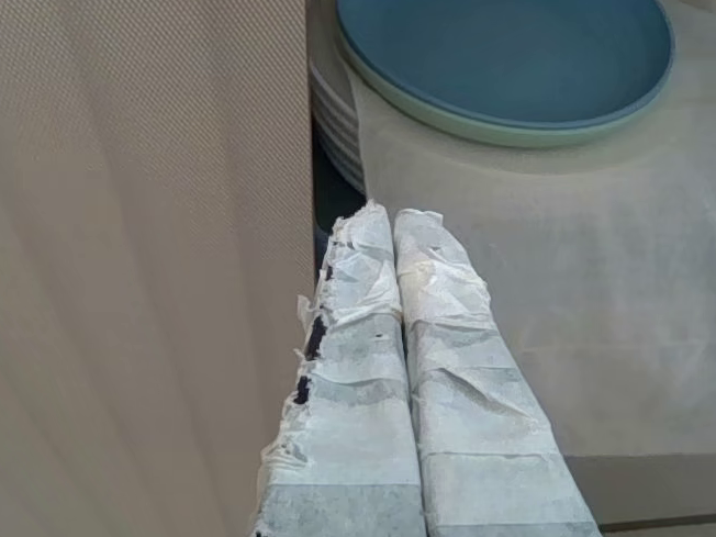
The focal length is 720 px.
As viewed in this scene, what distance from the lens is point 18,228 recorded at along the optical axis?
28.3 cm

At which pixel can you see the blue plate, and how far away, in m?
(501, 26), 0.431 m

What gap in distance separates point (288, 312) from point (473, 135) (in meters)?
0.127

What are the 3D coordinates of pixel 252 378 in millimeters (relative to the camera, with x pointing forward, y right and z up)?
(389, -58, -60)

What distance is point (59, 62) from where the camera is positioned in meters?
0.230

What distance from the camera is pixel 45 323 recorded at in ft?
1.091

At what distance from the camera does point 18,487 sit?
462 millimetres

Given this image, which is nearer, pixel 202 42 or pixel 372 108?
pixel 202 42

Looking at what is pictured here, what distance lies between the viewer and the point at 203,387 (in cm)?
39.1

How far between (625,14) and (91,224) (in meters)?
0.336

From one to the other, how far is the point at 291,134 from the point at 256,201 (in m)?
0.037

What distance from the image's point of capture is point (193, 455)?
1.485 feet

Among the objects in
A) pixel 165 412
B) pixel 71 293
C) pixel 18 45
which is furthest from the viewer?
pixel 165 412

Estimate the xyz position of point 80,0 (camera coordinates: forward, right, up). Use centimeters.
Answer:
(21.5, -8.5, 8.2)

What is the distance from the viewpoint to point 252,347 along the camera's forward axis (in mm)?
366

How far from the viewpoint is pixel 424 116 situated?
0.359 metres

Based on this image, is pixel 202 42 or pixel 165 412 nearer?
pixel 202 42

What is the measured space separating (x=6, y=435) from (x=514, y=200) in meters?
0.316
